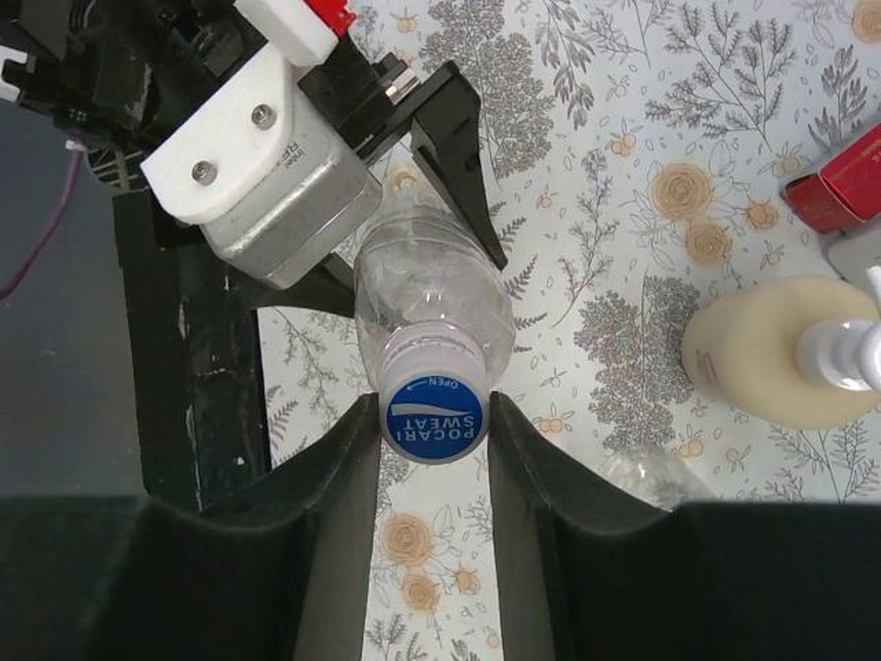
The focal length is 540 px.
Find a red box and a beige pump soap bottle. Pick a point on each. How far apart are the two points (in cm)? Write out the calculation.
Red box: pixel (836, 198), depth ~ 31.5 cm
Beige pump soap bottle: pixel (785, 350), depth ~ 24.7 cm
Gap in the image plane ~ 11.5 cm
Depth gap = 31.5 - 24.7 = 6.8 cm
Straight-line distance = sqrt(gap in the image plane**2 + depth gap**2) = sqrt(11.5**2 + 6.8**2) = 13.4 cm
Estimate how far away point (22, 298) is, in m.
0.502
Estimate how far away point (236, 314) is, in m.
0.454
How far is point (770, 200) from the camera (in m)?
0.365
